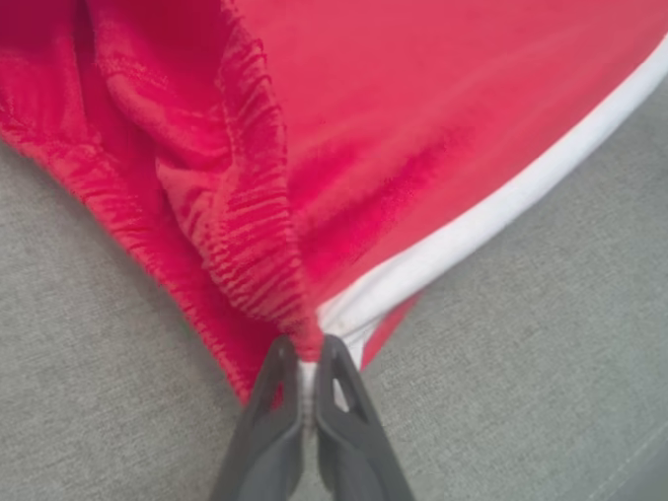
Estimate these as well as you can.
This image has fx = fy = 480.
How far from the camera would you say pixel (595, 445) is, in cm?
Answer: 16.1
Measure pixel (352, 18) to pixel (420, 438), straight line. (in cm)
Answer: 16.4
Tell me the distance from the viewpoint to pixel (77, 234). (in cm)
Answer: 14.8
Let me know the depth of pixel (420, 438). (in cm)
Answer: 14.3
